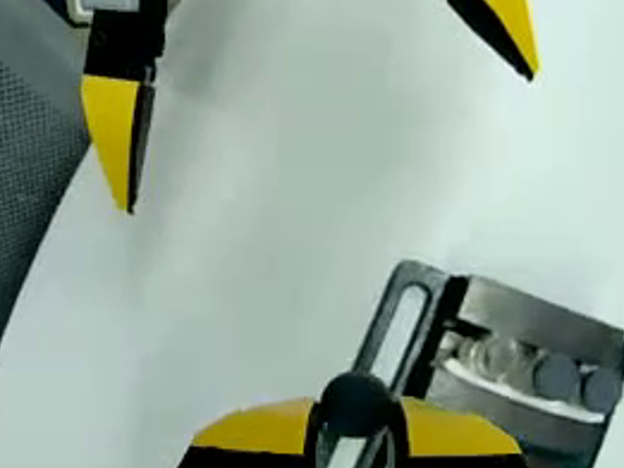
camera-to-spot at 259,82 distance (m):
0.27
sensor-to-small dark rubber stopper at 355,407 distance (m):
0.12
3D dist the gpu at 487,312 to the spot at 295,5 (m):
not in frame
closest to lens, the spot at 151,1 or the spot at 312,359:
spot at 151,1
